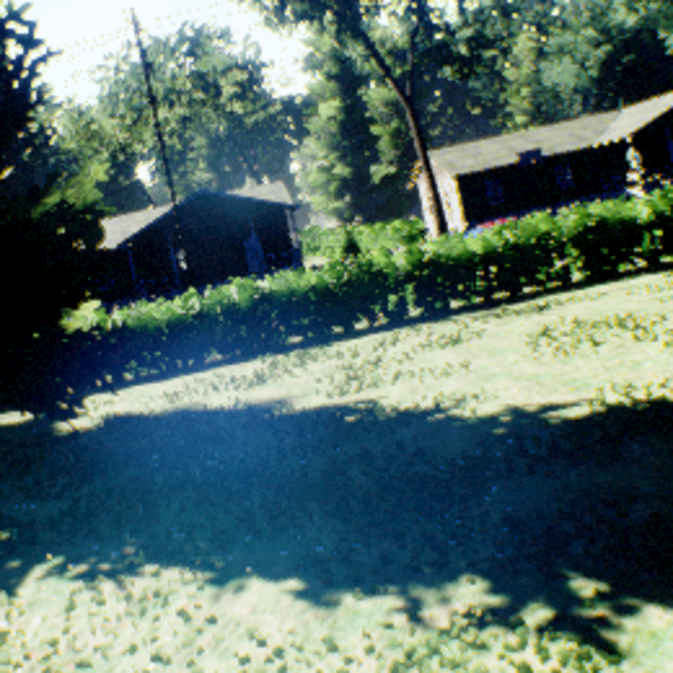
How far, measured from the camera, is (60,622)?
858 centimetres

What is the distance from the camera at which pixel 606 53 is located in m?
73.6

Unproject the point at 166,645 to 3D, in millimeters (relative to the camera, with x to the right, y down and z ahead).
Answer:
(-1603, 2834, 7724)

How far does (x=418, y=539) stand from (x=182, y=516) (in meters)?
3.61

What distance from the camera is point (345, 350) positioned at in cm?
2211

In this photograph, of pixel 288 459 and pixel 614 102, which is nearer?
pixel 288 459

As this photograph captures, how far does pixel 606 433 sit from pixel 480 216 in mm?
49674

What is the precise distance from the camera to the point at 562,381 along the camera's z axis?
14.7 m

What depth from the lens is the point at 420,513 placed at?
9.84 meters

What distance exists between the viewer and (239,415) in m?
16.8

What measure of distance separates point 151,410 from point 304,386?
3.65 metres

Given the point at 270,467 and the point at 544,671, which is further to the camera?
the point at 270,467

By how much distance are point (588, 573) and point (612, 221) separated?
19773mm

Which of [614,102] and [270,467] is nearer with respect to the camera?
[270,467]

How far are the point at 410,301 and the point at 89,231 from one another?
506 inches

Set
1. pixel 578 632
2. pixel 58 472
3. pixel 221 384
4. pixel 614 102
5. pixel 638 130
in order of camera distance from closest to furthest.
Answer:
pixel 578 632 < pixel 58 472 < pixel 221 384 < pixel 638 130 < pixel 614 102

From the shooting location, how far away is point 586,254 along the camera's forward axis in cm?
2593

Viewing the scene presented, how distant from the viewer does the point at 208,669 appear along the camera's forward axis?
7203 millimetres

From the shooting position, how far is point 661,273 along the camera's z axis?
24729 millimetres

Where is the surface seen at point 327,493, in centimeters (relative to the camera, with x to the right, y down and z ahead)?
(-19, 203, 1115)

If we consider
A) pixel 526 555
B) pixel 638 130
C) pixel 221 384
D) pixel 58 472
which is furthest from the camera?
pixel 638 130

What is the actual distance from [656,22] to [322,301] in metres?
59.6

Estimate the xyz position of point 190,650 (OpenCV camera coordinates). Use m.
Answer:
(-1.36, 2.81, 7.56)
